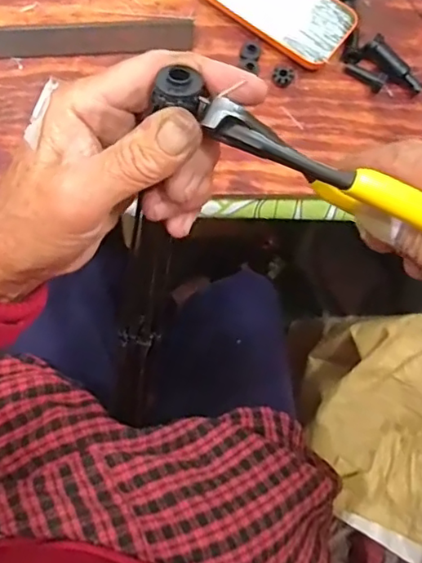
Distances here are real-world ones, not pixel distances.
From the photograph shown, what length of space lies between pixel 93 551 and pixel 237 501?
0.13 meters

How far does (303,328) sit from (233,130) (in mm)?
1078

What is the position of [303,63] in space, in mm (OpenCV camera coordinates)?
(87, -206, 514)

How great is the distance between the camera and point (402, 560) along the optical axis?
77.1cm

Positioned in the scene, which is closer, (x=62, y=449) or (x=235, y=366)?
(x=62, y=449)

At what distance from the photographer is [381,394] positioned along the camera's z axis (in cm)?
75.7

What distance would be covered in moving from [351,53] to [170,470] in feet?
1.34

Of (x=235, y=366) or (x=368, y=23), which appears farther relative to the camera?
(x=235, y=366)

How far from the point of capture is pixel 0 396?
0.54 metres

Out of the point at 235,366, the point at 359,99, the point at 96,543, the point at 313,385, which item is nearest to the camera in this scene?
the point at 96,543

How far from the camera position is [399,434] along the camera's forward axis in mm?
797

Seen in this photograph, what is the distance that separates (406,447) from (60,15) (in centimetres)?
66.2

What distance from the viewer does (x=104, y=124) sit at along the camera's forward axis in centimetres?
23.2

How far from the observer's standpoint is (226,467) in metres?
0.56

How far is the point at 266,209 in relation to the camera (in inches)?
20.45

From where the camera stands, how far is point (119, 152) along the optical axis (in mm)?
223

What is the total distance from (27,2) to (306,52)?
0.27 meters

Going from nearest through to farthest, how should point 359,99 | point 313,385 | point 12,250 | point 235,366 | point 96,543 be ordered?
point 12,250
point 96,543
point 359,99
point 235,366
point 313,385

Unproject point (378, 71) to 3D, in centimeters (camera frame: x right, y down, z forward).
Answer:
(15.9, -20.0, 52.5)

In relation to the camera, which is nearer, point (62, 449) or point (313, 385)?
point (62, 449)

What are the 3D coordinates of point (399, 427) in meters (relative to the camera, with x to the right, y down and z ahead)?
(0.237, 0.177, 0.795)

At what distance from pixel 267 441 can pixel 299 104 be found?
32.0cm

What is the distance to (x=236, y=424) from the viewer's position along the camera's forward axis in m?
0.59
